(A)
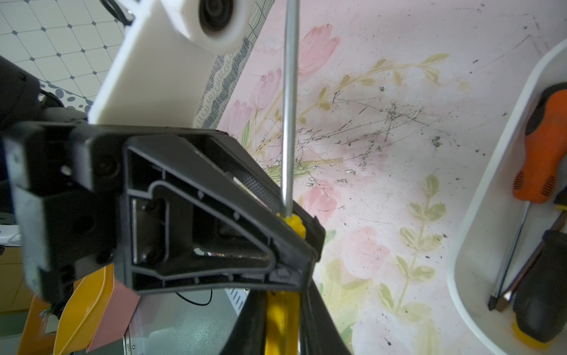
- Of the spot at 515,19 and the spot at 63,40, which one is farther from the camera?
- The spot at 63,40
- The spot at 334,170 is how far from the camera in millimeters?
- Approximately 327 mm
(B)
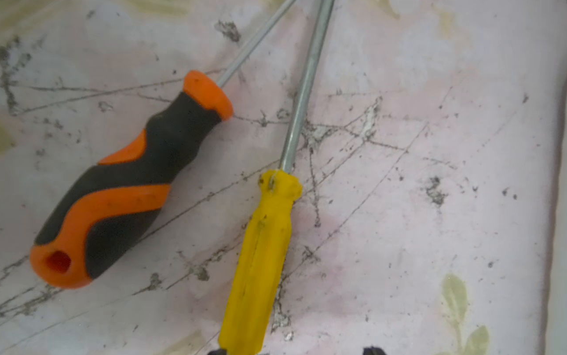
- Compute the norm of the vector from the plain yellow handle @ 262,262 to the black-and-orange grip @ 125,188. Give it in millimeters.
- Approximately 51 mm
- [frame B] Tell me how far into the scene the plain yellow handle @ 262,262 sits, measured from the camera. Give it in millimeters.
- Approximately 107 mm
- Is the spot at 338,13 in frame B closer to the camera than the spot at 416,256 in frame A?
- Yes
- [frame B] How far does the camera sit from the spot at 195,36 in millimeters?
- Approximately 119 mm
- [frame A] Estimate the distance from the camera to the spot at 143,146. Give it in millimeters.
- Approximately 76 mm
